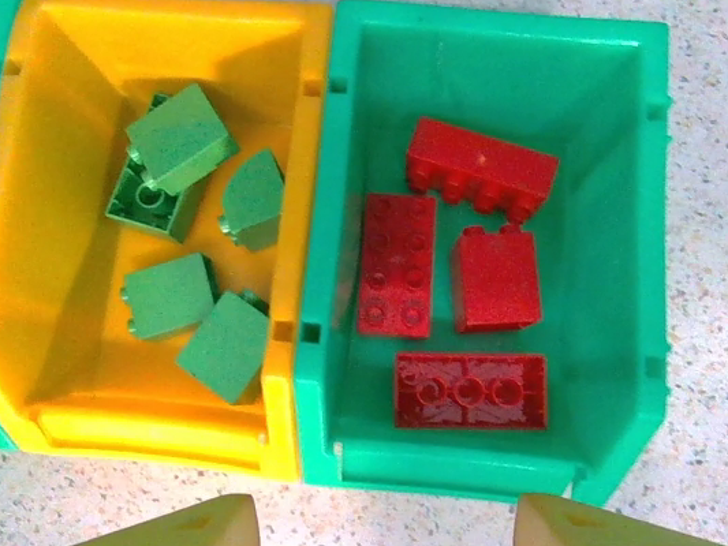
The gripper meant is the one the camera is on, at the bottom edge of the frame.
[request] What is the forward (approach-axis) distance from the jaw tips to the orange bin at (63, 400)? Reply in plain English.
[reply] Something like 0.118 m.
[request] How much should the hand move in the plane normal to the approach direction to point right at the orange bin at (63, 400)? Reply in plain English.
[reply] It's 0.135 m to the left and 0.056 m down in the gripper's frame.
